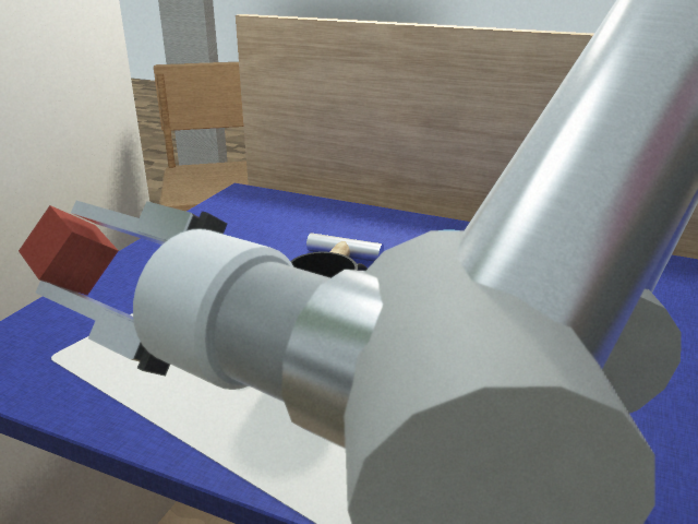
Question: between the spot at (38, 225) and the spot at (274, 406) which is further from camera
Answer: spot at (274, 406)

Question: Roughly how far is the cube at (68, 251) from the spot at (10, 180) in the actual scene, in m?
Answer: 0.708

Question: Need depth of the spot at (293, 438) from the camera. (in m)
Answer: 0.606

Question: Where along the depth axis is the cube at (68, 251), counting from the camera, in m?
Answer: 0.422

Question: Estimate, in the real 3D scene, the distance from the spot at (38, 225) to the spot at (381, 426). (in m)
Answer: 0.325

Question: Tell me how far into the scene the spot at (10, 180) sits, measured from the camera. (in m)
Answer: 1.024

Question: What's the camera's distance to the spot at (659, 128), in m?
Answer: 0.275

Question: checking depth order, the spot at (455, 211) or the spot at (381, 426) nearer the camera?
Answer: spot at (381, 426)

